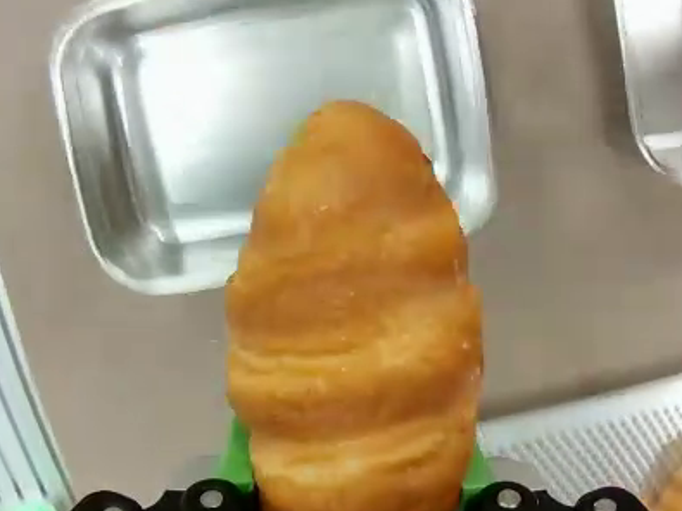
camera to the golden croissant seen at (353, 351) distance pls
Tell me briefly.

Estimated at 100 millimetres.

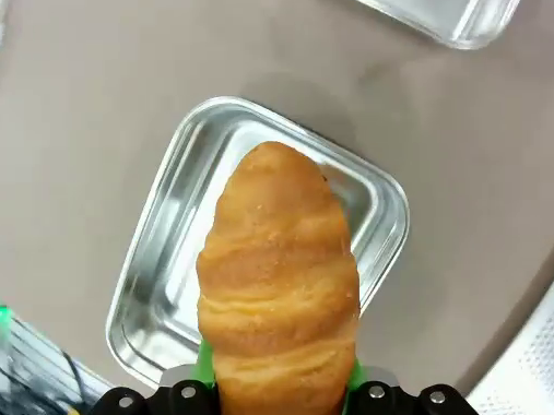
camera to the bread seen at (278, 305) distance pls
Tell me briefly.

Estimated at 99 millimetres.

